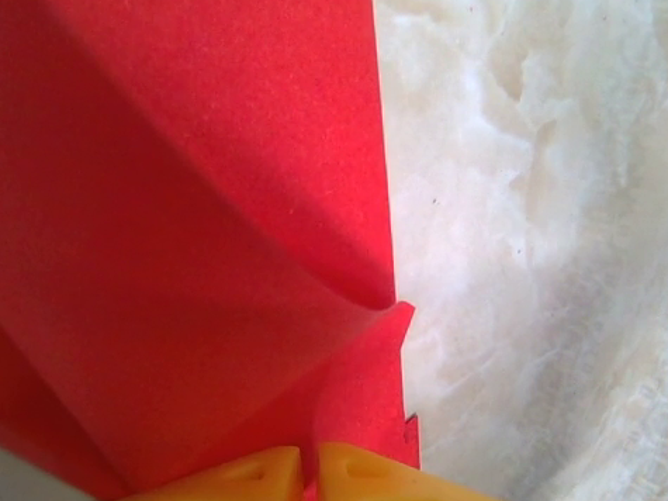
[request] Compute the depth of the point at (657, 335) in camera coordinates.
A: 232 mm B: 89 mm C: 144 mm
[reply] A
[request] Measure the point at (111, 456) to the point at (657, 335), straight line.
A: 141 mm B: 230 mm C: 87 mm
[reply] B
[request] How far off is the point at (623, 96) from whoever took this picture?
A: 145 mm B: 262 mm
[reply] A
[request] Tell me how far into the scene the point at (651, 230) sits, measured from the camera.
A: 190 mm B: 87 mm
[reply] A
[request] What depth would a depth sensor at the camera report for the point at (183, 308)?
A: 21 mm B: 11 mm C: 68 mm D: 37 mm
[reply] C
[request] How far away from the viewer does the point at (629, 110) sit?
A: 68 mm B: 331 mm C: 150 mm D: 727 mm
[reply] C
[request] Can you see whether the point at (425, 86) or the point at (111, 456) is farther from the camera?
A: the point at (425, 86) B: the point at (111, 456)
[reply] A
